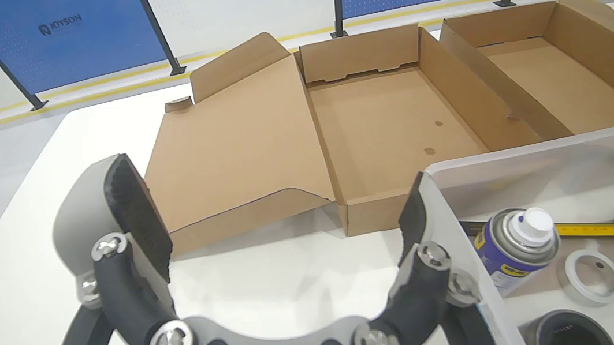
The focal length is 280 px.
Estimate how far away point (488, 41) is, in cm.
48.5
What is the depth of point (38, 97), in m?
2.639
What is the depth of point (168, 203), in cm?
35.7
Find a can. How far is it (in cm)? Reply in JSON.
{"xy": [517, 242], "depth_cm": 17.9}
